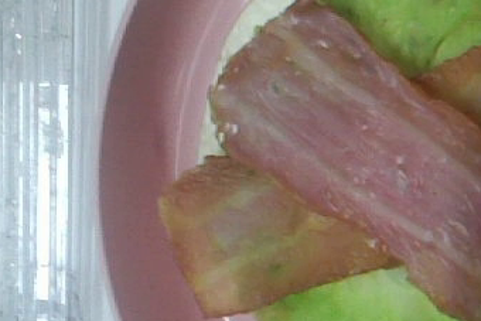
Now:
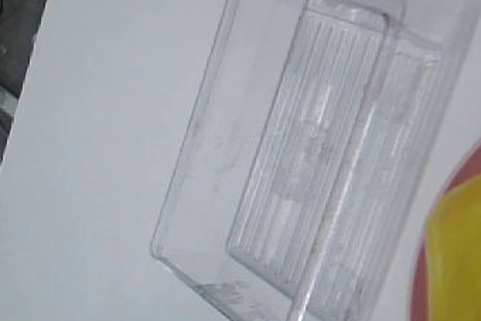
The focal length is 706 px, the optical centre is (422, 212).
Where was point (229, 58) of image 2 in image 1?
out of view
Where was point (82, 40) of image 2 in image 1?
out of view
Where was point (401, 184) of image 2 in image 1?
[82, 121]
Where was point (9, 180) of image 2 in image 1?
out of view
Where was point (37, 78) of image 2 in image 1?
out of view
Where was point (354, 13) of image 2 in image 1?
out of view
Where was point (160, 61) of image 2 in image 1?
out of view
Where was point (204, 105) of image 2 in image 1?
out of view
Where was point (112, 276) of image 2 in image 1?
out of view
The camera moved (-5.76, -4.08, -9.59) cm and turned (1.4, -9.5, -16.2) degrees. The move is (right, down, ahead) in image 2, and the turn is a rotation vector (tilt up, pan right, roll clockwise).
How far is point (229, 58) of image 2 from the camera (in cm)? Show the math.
In image 1: out of view, so can't triangulate
Depth by eye ≈ 43.6 cm
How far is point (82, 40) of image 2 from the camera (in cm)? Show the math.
In image 1: out of view, so can't triangulate
Depth by eye ≈ 61.3 cm
